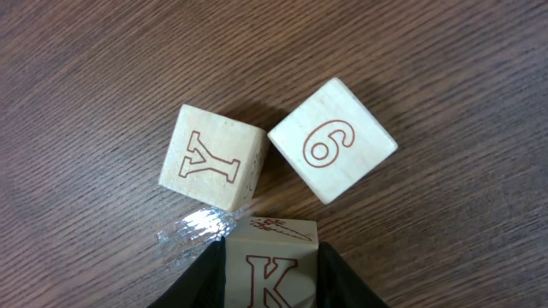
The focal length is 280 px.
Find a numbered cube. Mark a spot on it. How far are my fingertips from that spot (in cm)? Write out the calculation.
Where the fingertips would meet: at (270, 255), depth: about 9.5 cm
Numbered cube: at (334, 142), depth: about 8.7 cm
Forward = object depth - fingertip depth = 8.7 - 9.5 = -0.8 cm
Right of the fingertips: about 2.0 cm
Down from the fingertips: about -3.8 cm
Distance = sqrt(forward^2 + right^2 + down^2) = sqrt((-0.8)^2 + 2.0^2 + (-3.8)^2) = 4.4 cm
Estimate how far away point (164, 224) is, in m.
0.129
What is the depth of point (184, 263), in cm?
12.7
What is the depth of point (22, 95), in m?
0.143
